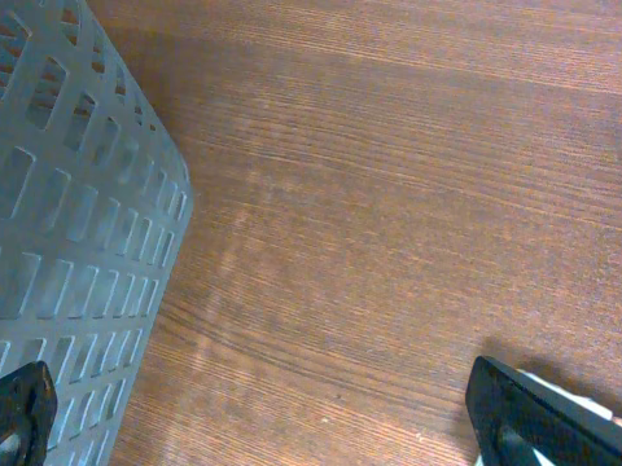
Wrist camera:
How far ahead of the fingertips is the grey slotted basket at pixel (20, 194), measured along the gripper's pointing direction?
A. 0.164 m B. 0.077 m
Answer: B
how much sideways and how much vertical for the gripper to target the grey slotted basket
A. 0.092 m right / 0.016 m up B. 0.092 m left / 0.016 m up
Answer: B
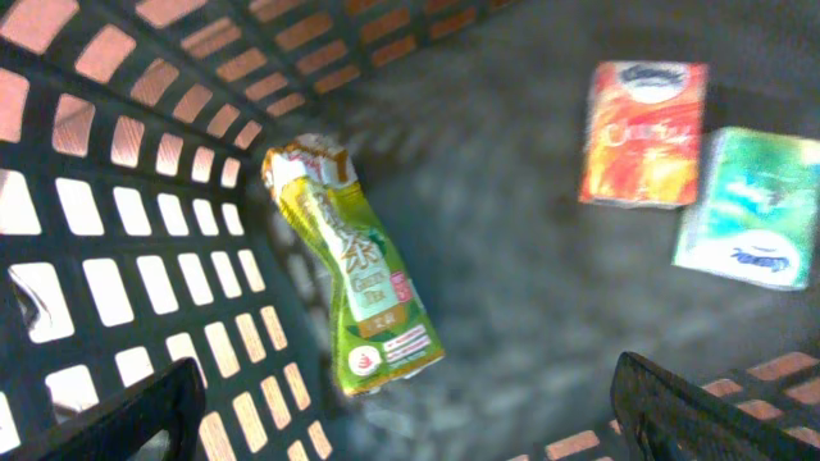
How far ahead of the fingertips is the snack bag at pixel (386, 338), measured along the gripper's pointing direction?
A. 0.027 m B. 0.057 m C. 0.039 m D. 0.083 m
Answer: D
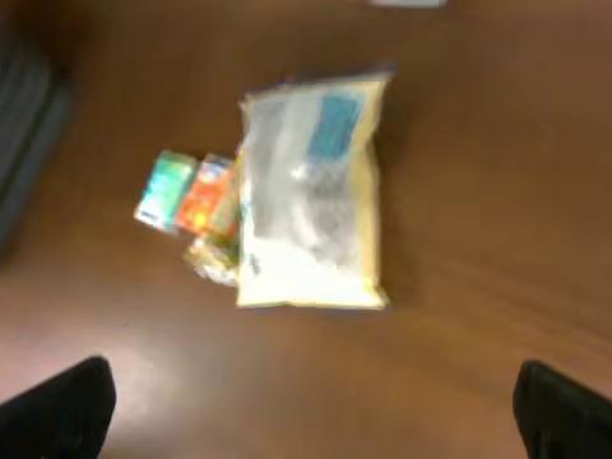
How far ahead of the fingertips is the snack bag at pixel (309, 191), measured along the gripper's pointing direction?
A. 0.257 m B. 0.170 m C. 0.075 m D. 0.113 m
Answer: A
